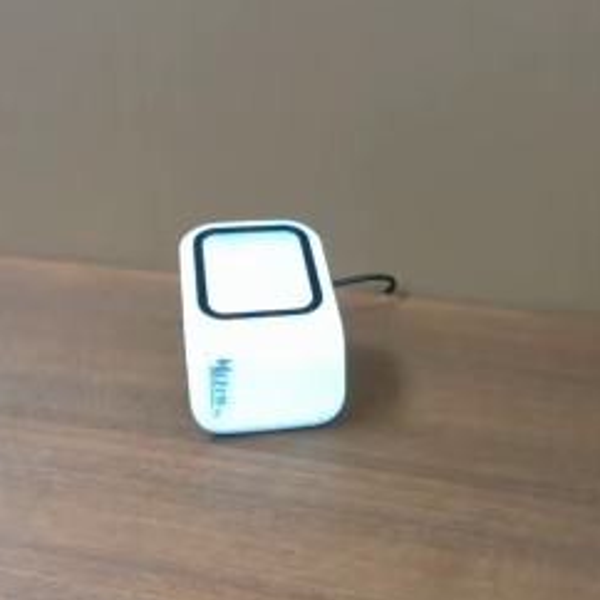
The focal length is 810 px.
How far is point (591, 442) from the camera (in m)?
0.469
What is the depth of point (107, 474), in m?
0.433
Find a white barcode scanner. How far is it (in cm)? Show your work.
Position in the image: (261, 318)
Opposite edges: (184, 331), (340, 320)
Span in pixels = sqrt((340 - 184)^2 + (331 - 320)^2) = 156 px
Physical span: about 9.0 cm
Distance = focal length * physical span / span in pixels = 810 * 9.0 / 156 = 46.7 cm
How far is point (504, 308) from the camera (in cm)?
63.9
